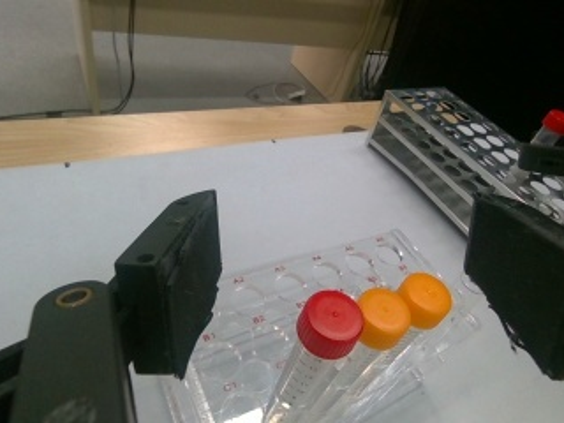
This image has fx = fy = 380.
(1) Suppose the picture is mirrored top-to-bottom. Is the red cap at (328, 321) then to the right or left of the orange cap at (422, 291)?
Solution: left
(2) From the viewpoint of someone looking back toward the camera, is the orange cap at (422, 291) on their left or right?
Solution: left
